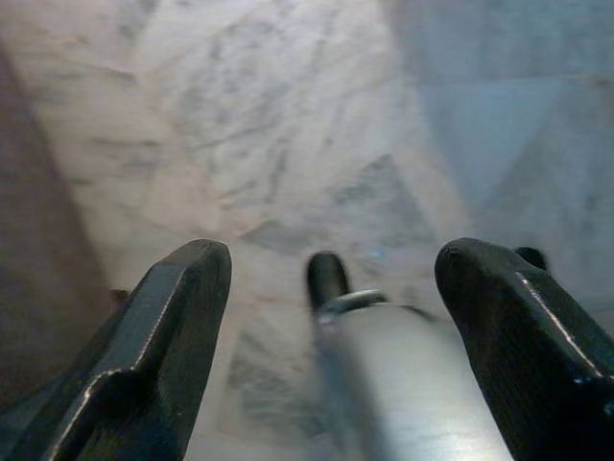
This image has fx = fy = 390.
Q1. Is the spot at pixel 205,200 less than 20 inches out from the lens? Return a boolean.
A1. false

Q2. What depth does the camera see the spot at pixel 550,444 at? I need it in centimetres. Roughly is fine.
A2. approx. 7 centimetres

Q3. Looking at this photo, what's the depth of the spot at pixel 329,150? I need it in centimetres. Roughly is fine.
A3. approx. 64 centimetres

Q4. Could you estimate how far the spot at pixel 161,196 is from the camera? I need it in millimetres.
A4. approx. 654 millimetres

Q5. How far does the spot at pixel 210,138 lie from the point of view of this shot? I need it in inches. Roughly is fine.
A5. approx. 25 inches

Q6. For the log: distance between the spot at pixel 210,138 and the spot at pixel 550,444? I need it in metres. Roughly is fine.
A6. approx. 0.64 metres

